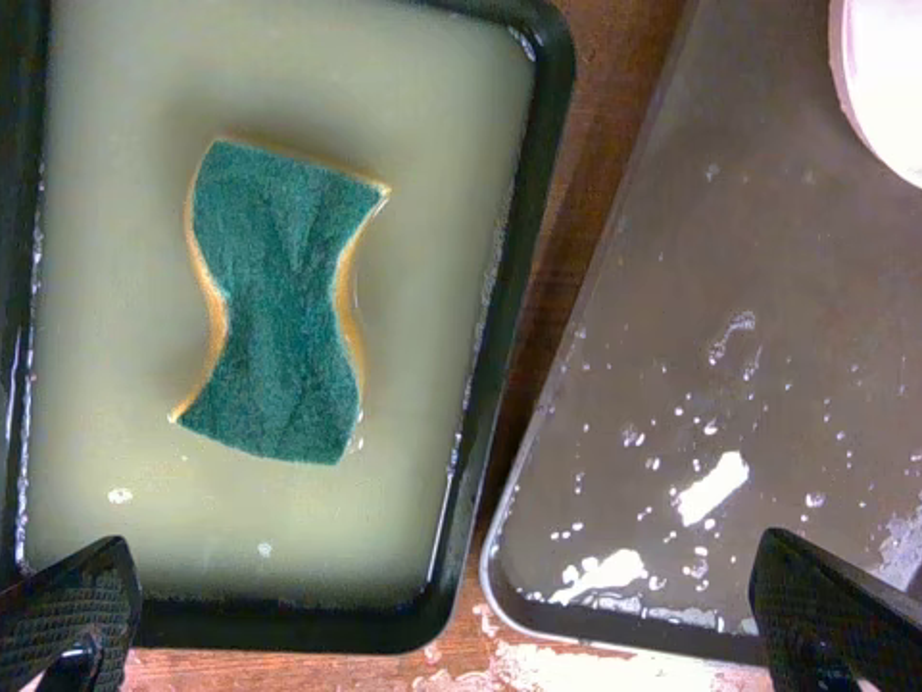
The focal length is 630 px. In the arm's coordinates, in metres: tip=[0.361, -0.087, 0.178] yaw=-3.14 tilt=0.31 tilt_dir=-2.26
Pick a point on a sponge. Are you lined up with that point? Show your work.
Sponge: pixel (279, 298)
Where the gripper would land: (364, 336)
Gap right in the image ~ -0.034 m
Gap up in the image ~ 0.019 m
Image right, in the arm's axes = (cos(yaw), sin(yaw)) = (cos(-3.14), sin(-3.14)) = (-1.000, -0.002)
Image up, in the arm's axes = (-sin(yaw), cos(yaw)) = (0.002, -1.000)
Move = gap right * image right + gap up * image up = -0.034 * (-1.000, -0.002) + 0.019 * (0.002, -1.000) = (0.034, -0.019) m
New position = tip + move = (0.361, -0.087) + (0.034, -0.019) = (0.395, -0.106) m
Distance to move = sqrt(0.034**2 + (-0.019)**2) = 0.039 m
Lined up (within 0.02 m)? 0.039 >= 0.02, so no
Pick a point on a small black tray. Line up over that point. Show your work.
Small black tray: pixel (8, 289)
Where the gripper would land: (364, 336)
Gap right in the image ~ -0.126 m
Gap up in the image ~ 0.023 m
Image right, in the arm's axes = (cos(yaw), sin(yaw)) = (cos(-3.14), sin(-3.14)) = (-1.000, -0.002)
Image up, in the arm's axes = (-sin(yaw), cos(yaw)) = (0.002, -1.000)
Move = gap right * image right + gap up * image up = -0.126 * (-1.000, -0.002) + 0.023 * (0.002, -1.000) = (0.126, -0.023) m
New position = tip + move = (0.361, -0.087) + (0.126, -0.023) = (0.487, -0.110) m
Distance to move = sqrt(0.126**2 + (-0.023)**2) = 0.128 m
Lined up to begin with (within 0.02 m)? 0.128 >= 0.02, so no
